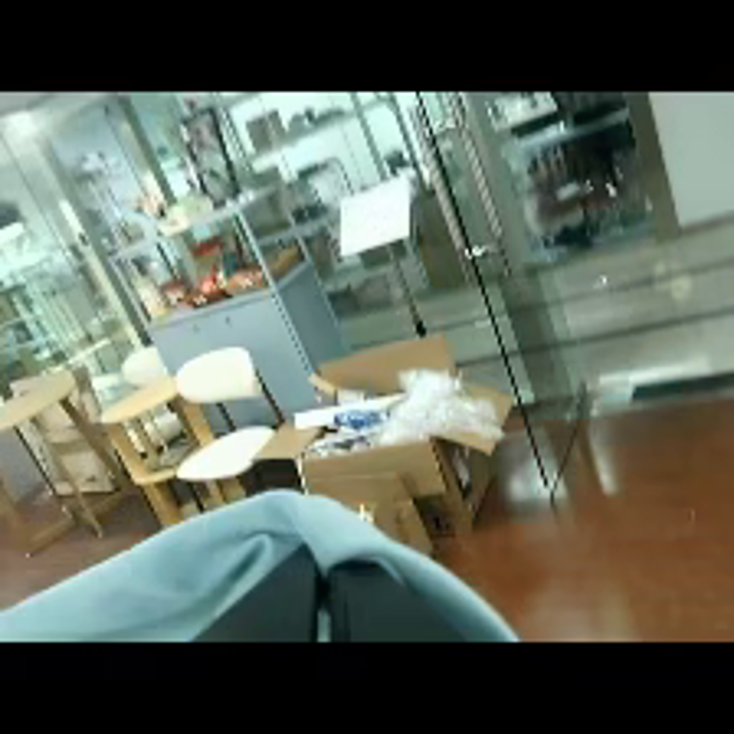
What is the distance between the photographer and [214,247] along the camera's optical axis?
3.664 metres

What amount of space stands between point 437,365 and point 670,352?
111.4cm

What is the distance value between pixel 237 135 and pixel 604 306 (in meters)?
1.866

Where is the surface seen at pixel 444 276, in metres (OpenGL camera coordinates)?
(0.589, 0.618, -3.524)

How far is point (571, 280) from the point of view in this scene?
3.309m

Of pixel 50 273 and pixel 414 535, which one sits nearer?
pixel 414 535

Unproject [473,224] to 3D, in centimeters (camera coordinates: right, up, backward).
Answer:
(65.4, 77.7, -317.0)

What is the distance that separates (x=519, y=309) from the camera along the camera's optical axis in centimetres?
332.6

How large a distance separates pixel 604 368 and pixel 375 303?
3.595 feet

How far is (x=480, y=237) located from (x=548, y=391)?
2.541ft

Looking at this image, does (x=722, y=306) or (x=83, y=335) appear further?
(x=83, y=335)

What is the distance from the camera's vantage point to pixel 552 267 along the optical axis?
3.289 m

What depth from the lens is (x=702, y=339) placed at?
3.199m

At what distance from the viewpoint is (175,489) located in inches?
134.84

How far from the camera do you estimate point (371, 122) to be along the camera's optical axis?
11.278ft

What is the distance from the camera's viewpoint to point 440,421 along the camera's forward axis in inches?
100.95

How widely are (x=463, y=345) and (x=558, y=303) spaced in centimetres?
46.8

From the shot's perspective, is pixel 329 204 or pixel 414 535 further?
pixel 329 204

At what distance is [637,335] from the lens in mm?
3302

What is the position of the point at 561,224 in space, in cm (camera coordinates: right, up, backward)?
(104.2, 78.8, -321.7)

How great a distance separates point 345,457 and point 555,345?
53.10 inches
